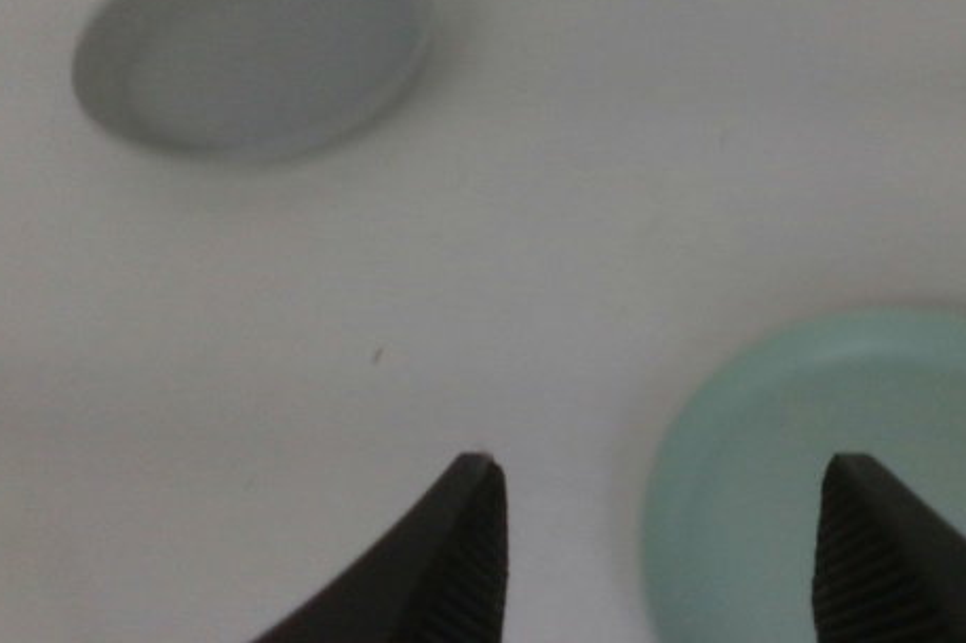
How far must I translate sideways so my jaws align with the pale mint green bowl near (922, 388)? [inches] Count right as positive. 4.4
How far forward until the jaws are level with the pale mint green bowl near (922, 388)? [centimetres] 22.2
